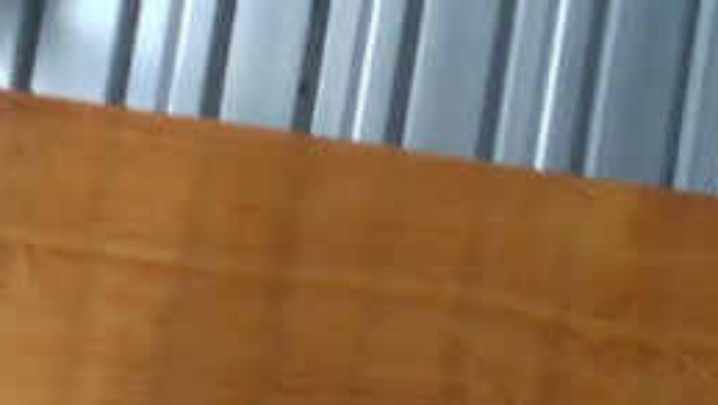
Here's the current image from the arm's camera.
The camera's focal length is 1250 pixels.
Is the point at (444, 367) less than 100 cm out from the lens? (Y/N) Y
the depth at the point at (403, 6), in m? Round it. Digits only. 0.54
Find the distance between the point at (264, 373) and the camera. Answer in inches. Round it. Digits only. 20
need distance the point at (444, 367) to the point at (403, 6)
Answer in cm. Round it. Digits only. 16
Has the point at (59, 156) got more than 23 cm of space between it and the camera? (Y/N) Y
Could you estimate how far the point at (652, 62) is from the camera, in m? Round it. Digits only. 0.55
